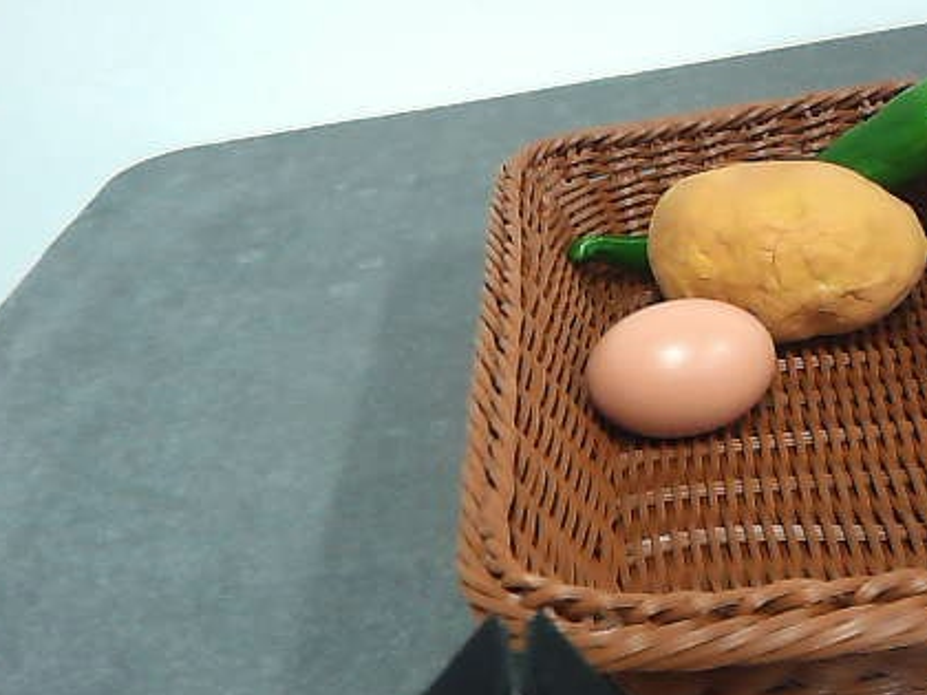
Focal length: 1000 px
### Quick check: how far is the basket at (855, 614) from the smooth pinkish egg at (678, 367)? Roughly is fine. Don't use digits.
one hundred twenty-four millimetres

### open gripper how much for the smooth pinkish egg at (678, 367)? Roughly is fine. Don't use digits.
fifty-nine millimetres

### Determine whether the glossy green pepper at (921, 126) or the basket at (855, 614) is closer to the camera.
the basket

